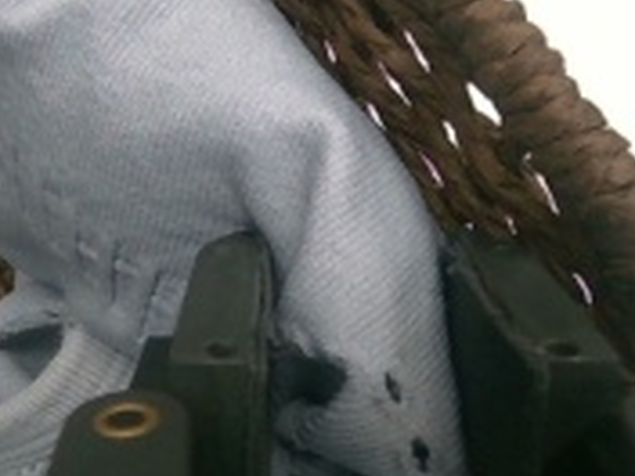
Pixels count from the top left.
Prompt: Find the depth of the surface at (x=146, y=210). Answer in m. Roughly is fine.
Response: Estimated at 0.11 m.

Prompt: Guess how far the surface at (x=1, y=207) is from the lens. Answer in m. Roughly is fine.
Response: That's 0.12 m.

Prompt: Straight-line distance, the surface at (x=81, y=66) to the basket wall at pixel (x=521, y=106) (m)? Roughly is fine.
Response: Straight line: 0.06 m.

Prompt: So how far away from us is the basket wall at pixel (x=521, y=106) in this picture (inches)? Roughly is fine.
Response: The basket wall at pixel (x=521, y=106) sits about 4 in away.

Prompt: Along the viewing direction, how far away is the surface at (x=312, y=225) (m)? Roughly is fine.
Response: 0.09 m or so.

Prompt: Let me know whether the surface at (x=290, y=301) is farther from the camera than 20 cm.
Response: No.

